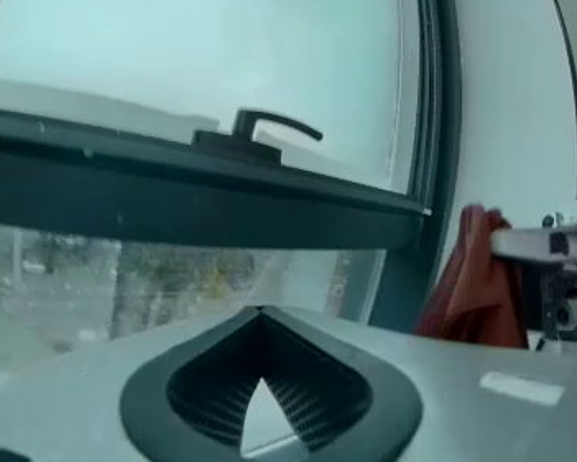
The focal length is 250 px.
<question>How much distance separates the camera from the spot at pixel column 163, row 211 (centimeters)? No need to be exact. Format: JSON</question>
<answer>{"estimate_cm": 22}</answer>
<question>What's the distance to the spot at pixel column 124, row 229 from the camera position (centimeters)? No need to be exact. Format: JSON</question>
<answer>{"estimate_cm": 20}</answer>
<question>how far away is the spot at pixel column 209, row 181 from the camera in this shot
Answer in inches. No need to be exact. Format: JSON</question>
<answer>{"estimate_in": 9}</answer>
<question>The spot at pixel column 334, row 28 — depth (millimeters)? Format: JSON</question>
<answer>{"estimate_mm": 360}</answer>
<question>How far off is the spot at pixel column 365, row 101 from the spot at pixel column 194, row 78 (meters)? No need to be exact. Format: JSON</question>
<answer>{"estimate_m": 0.34}</answer>
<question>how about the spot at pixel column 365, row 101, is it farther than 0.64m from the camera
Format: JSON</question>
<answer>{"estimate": false}</answer>
